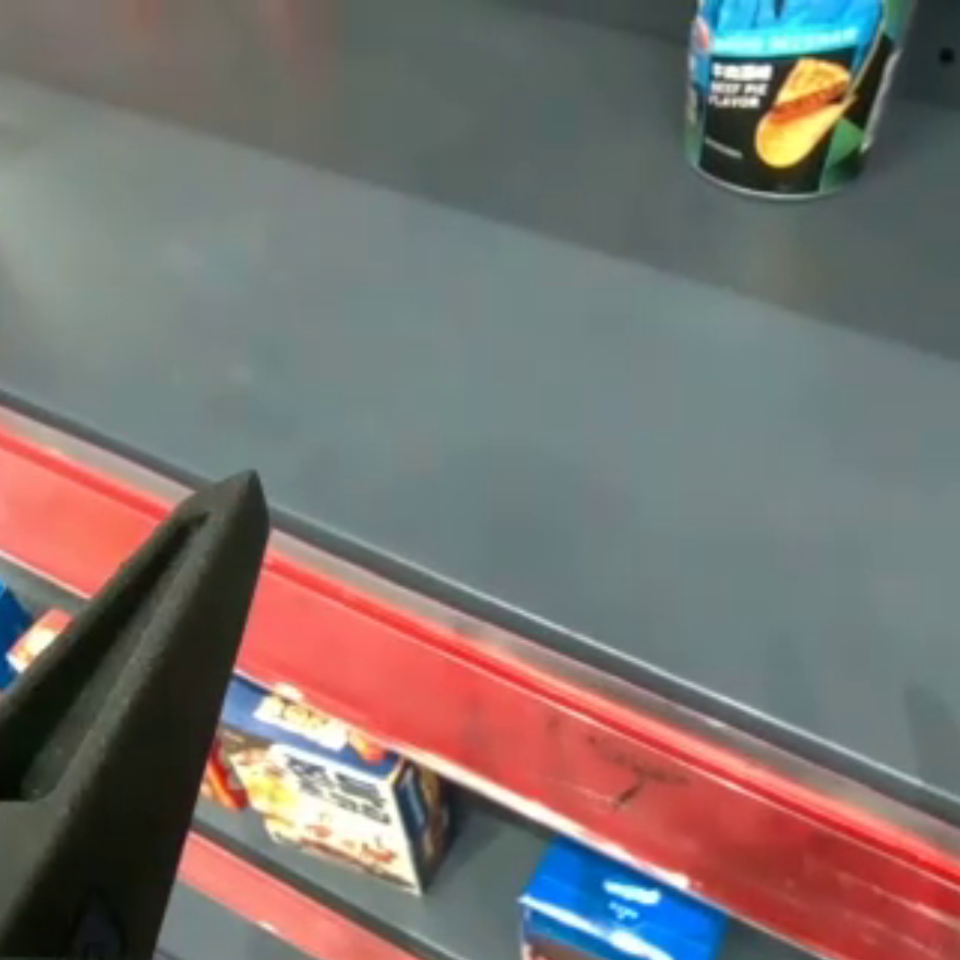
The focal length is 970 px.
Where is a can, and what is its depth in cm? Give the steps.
Pixel: (794, 58)
Endpoints: (689, 98), (880, 98)
Size in the image = 880 - 689 = 191 px
Actual size ≈ 6.7 cm
Distance from the camera = focal length * actual size / size in the image = 970 * 6.7 / 191 = 34.0 cm
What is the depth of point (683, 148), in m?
0.389
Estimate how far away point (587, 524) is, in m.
0.270
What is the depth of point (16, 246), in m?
0.339
